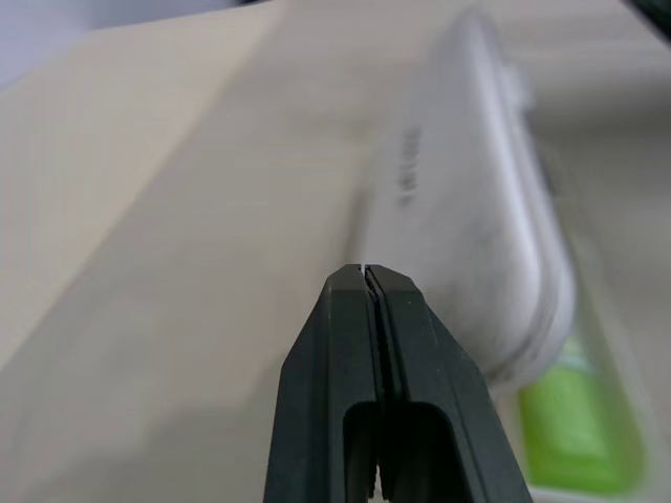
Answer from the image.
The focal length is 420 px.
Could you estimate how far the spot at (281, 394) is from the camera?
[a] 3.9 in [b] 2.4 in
b

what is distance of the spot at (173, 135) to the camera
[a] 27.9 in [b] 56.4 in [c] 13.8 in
c

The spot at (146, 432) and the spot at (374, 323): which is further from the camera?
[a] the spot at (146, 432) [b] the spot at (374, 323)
a

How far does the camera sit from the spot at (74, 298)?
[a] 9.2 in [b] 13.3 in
a

